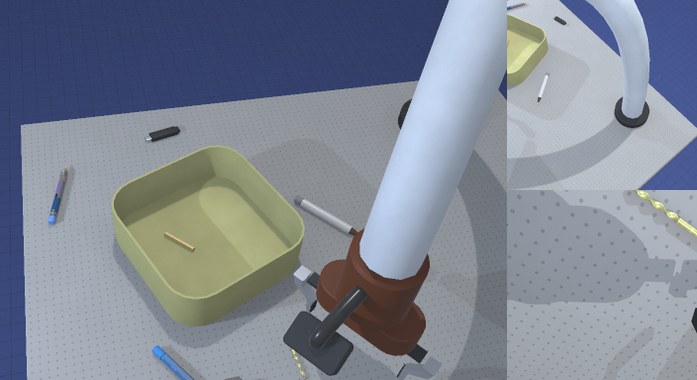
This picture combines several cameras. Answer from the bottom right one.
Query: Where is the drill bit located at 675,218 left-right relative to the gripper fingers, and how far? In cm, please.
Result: Right: 4.1 cm
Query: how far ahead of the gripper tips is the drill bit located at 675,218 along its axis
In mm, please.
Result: 15 mm
